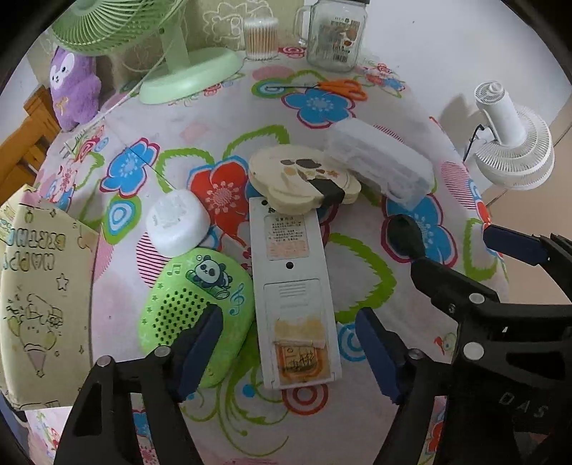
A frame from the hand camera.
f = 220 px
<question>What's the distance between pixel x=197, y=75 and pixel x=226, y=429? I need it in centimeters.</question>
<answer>My estimate is 38.1 cm.</answer>
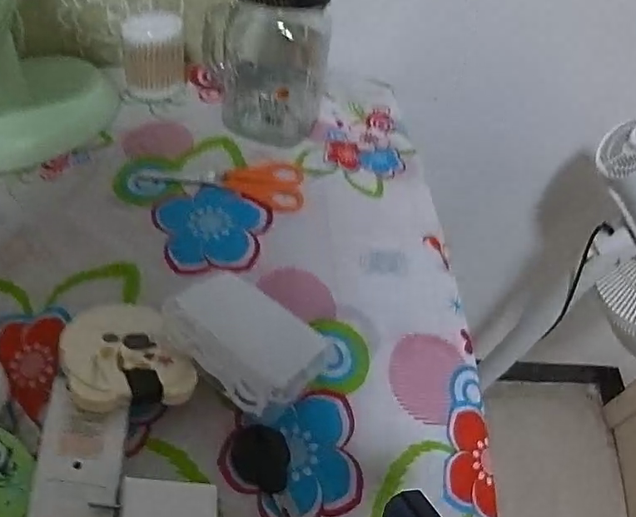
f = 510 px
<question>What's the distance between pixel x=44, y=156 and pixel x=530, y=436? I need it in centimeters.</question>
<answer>My estimate is 117.7 cm.</answer>
